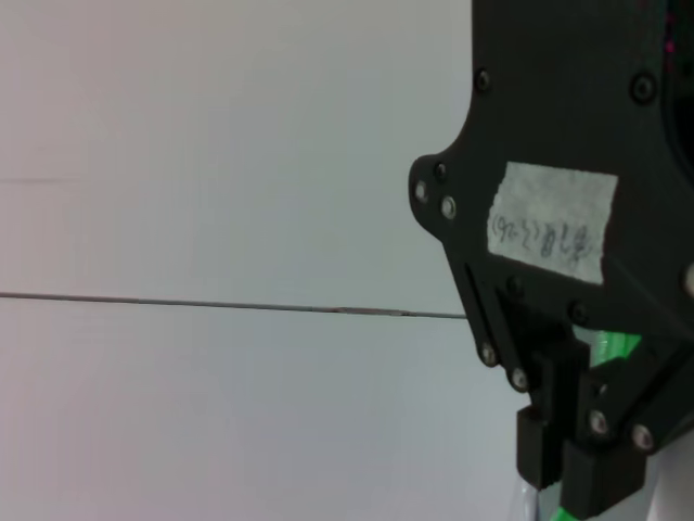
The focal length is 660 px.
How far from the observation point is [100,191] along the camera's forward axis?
458 mm

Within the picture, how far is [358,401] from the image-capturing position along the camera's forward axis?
0.450 metres

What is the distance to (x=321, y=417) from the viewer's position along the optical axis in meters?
0.447

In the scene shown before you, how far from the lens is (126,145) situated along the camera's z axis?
0.458m

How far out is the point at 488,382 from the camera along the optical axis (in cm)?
45.7

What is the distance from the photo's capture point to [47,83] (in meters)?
0.461

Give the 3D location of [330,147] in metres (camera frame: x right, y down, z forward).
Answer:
(-0.007, -0.080, 0.455)

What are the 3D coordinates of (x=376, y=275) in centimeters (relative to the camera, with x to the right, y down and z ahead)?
(2.6, 0.8, 45.8)

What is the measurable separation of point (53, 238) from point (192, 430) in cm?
16.2

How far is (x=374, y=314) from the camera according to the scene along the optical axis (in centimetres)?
45.7

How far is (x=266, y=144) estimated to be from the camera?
17.93 inches

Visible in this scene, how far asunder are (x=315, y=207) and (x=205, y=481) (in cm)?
19.5

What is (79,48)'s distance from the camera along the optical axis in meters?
0.461

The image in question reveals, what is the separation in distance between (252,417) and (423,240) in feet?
0.550

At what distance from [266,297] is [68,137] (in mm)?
175

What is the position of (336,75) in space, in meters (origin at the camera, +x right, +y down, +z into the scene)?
(-0.002, -0.129, 0.455)

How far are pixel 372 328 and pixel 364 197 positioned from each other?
0.091 metres

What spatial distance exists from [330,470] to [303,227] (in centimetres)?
16.4
